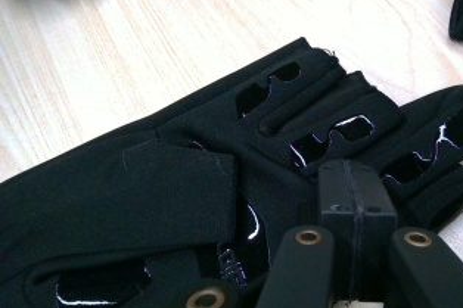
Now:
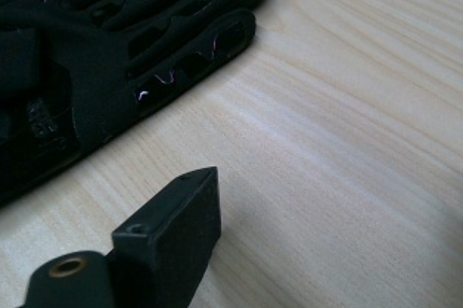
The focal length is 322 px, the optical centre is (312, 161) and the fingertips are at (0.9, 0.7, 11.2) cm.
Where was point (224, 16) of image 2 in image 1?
[445, 181]
